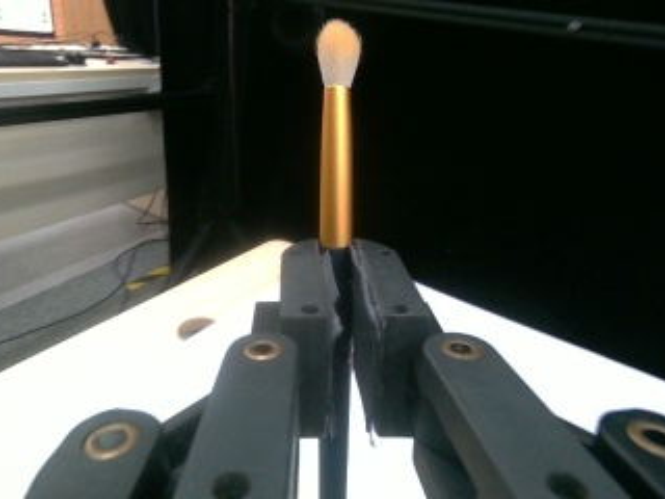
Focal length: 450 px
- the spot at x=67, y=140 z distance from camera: 133 cm
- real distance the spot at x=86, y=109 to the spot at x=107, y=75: 44 cm
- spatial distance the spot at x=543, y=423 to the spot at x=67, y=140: 158 cm
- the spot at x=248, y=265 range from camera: 61 cm
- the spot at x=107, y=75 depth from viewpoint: 132 cm
